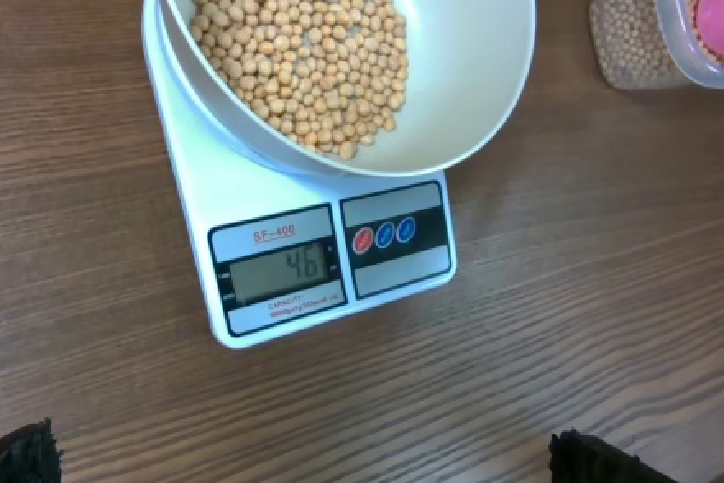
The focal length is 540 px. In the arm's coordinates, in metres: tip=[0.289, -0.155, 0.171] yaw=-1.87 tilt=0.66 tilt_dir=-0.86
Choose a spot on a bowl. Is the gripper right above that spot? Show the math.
Bowl: pixel (468, 10)
Going straight down, the gripper lands at: (176, 366)
Gap right in the picture ≈ 0.125 m
Gap up in the picture ≈ 0.175 m
Picture right, in the arm's axes = (cos(yaw), sin(yaw)) = (cos(-1.87), sin(-1.87)) = (-0.295, -0.956)
Picture up, in the arm's axes = (-sin(yaw), cos(yaw)) = (0.956, -0.295)
Move = gap right × picture right + gap up × picture up = 0.125 × (-0.295, -0.956) + 0.175 × (0.956, -0.295) = (0.130, -0.171) m
Target = tip + move = (0.289, -0.155) + (0.130, -0.171) = (0.419, -0.326) m
Length of the move = √(0.130² + (-0.171)²) = 0.215 m
Lined up (within 0.02 m)? 0.215 ≥ 0.02, so no
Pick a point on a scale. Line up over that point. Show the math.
Scale: pixel (319, 245)
Going straight down, the gripper lands at: (176, 366)
Gap right in the picture ≈ 0.069 m
Gap up in the picture ≈ 0.062 m
Picture right, in the arm's axes = (cos(yaw), sin(yaw)) = (cos(-1.87), sin(-1.87)) = (-0.295, -0.956)
Picture up, in the arm's axes = (-sin(yaw), cos(yaw)) = (0.956, -0.295)
Move = gap right × picture right + gap up × picture up = 0.069 × (-0.295, -0.956) + 0.062 × (0.956, -0.295) = (0.039, -0.084) m
Target = tip + move = (0.289, -0.155) + (0.039, -0.084) = (0.328, -0.239) m
Length of the move = √(0.039² + (-0.084)²) = 0.093 m
Lined up already (within 0.02 m)? 0.093 ≥ 0.02, so no
